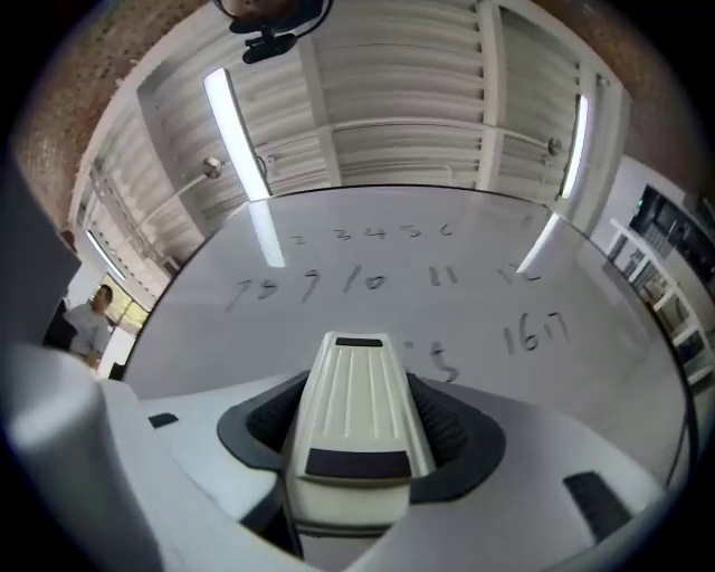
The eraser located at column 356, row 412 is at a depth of 66 mm.
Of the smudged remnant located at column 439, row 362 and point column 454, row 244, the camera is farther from point column 454, row 244.
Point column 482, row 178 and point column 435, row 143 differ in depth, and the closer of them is point column 435, row 143.
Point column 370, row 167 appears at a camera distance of 1382 mm.
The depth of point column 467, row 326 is 130 mm.
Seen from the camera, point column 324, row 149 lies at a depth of 1147 mm.
